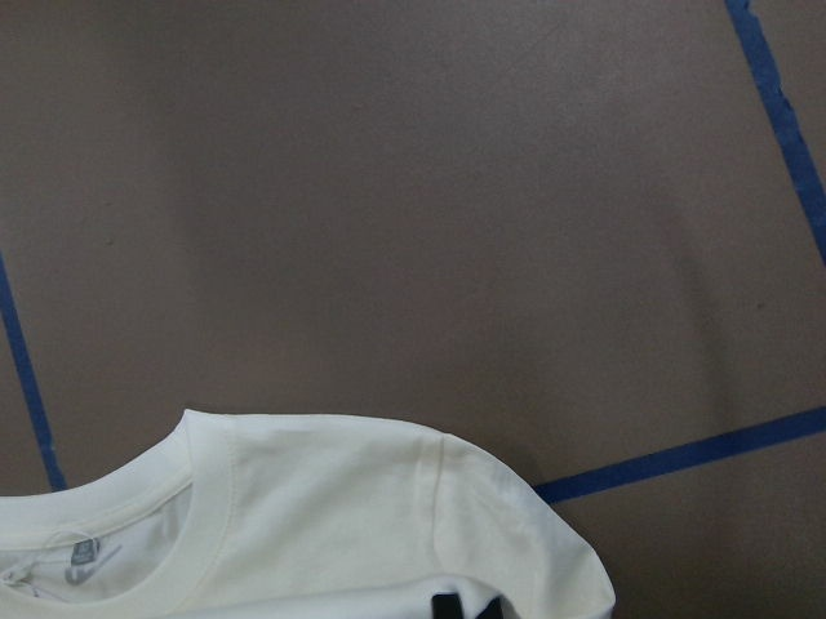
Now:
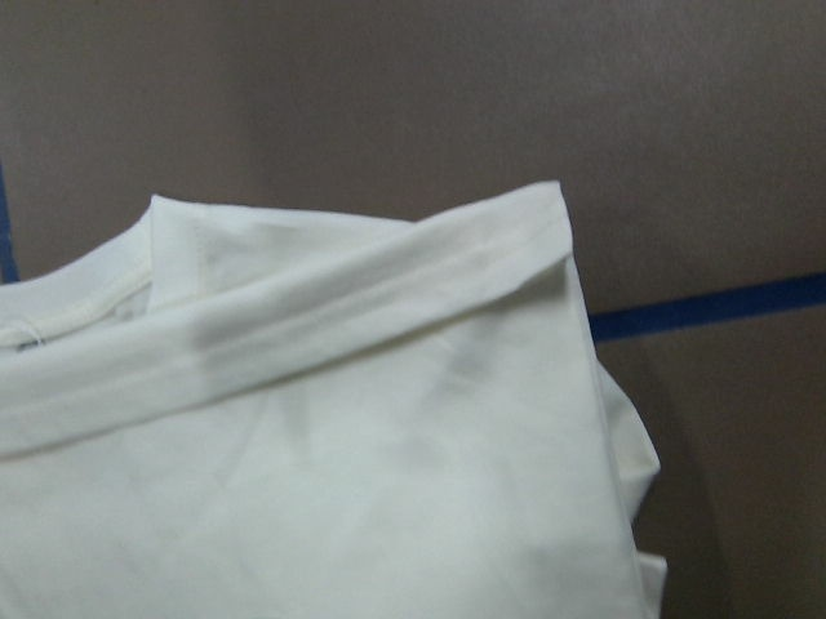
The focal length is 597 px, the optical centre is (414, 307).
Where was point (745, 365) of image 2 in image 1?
[668, 511]
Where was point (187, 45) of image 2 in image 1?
[199, 284]
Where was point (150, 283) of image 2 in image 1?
[191, 484]
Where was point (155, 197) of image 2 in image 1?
[187, 411]
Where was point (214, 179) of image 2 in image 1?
[236, 393]
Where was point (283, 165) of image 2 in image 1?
[293, 379]
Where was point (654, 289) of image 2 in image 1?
[595, 459]
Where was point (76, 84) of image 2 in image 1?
[103, 318]
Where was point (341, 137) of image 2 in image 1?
[338, 354]
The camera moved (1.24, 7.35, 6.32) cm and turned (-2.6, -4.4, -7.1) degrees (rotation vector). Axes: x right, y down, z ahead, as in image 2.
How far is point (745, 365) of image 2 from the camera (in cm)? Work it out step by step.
Same point in image 1: (668, 511)
Lens distortion: small
With the camera's turn undone = (668, 511) rotated by (2.6, 4.4, 7.1) degrees = (693, 521)
Shift in y = 521 - 365 = 156 px
Pixels from centre = 521 - 307 = 214 px
Depth = (focal length · move down - pixels from centre · move ahead) / shift = (597 · 7.35 - 214 · 6.32) / 156 = (4387.95 - 1352.48) / 156 = 3035.47 / 156 = 19.5 cm
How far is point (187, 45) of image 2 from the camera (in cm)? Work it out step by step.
Same point in image 1: (199, 284)
Lens distortion: small
With the camera's turn undone = (199, 284) rotated by (2.6, 4.4, 7.1) degrees = (255, 235)
Shift in y = 235 - 45 = 190 px
Pixels from centre = 235 - 307 = -72 px
Depth = (focal length · move down - pixels from centre · move ahead) / shift = (597 · 7.35 - (-72) · 6.32) / 190 = (4387.95 - (-455.04)) / 190 = 4842.99 / 190 = 25.5 cm
